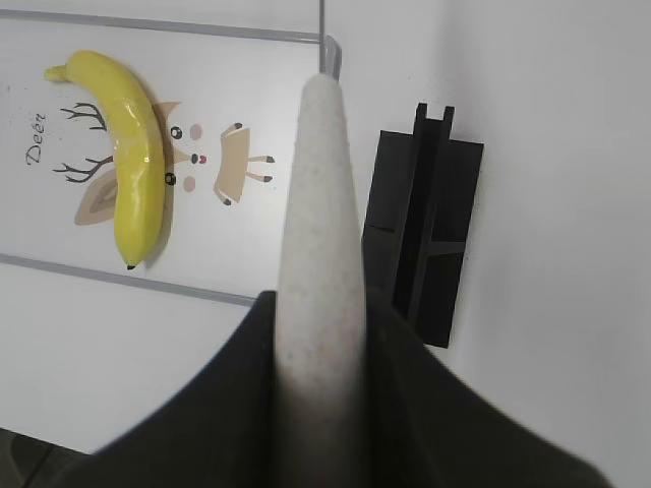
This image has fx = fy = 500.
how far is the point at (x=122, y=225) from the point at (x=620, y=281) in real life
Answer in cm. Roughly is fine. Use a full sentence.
The segment joining the point at (x=620, y=281) and the point at (x=122, y=225) has a length of 38 cm.
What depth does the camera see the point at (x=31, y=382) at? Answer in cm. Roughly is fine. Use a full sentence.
The camera is separated from the point at (x=31, y=382) by 45 cm.
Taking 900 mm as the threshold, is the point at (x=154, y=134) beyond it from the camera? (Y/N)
N
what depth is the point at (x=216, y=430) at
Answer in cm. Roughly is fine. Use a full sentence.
Measured from the camera, the point at (x=216, y=430) is 7 cm away.
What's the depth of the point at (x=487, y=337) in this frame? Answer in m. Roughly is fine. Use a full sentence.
Seen from the camera, the point at (x=487, y=337) lies at a depth of 0.38 m.
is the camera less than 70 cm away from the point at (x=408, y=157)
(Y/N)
Y
